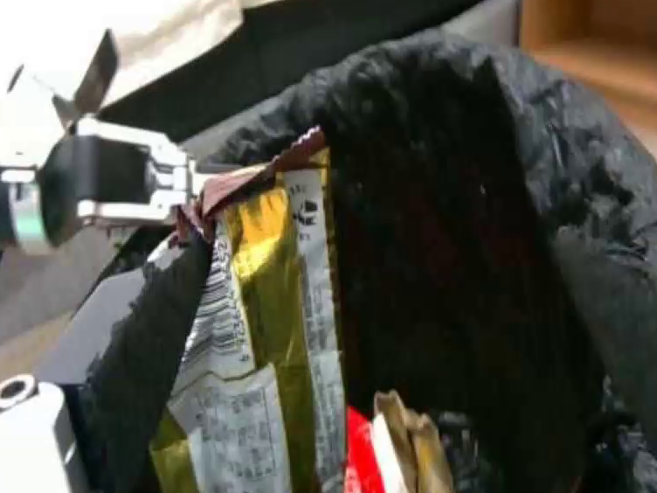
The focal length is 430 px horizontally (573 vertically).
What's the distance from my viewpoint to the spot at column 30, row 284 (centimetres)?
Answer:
76 centimetres.
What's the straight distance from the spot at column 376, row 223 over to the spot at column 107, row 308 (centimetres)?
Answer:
23 centimetres.
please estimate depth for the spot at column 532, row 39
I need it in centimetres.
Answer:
107 centimetres.
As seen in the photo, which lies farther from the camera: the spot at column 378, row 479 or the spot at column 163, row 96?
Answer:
The spot at column 163, row 96.
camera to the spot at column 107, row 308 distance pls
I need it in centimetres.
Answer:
9 centimetres.
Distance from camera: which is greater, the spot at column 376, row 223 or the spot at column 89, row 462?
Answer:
The spot at column 376, row 223.
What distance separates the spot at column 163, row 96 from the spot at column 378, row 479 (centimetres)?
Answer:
62 centimetres.
